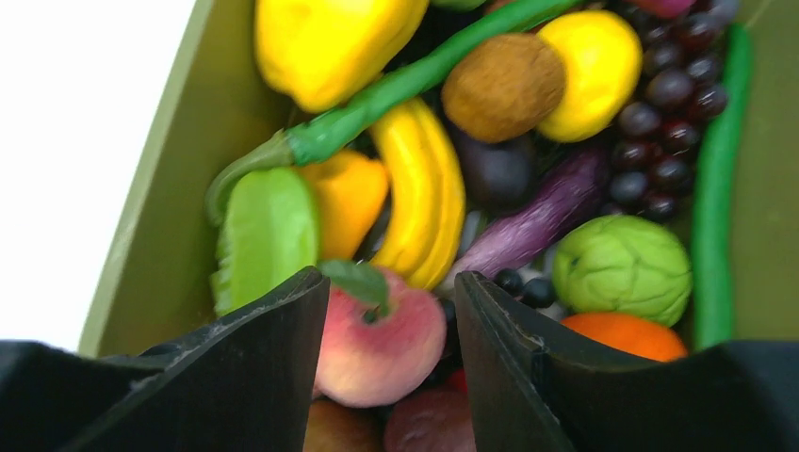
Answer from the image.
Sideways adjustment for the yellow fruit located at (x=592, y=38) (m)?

0.111 m right.

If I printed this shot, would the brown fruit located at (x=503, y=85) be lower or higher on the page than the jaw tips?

In the shot, the brown fruit located at (x=503, y=85) appears higher than the jaw tips.

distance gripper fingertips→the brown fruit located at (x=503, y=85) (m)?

The fingertips are 0.113 m from the brown fruit located at (x=503, y=85).

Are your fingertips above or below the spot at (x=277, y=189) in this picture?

In the picture, the fingertips are below the spot at (x=277, y=189).

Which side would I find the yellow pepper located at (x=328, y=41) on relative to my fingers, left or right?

Going by the photo, left.

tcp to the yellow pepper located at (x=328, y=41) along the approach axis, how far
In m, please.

Close to 0.088 m.

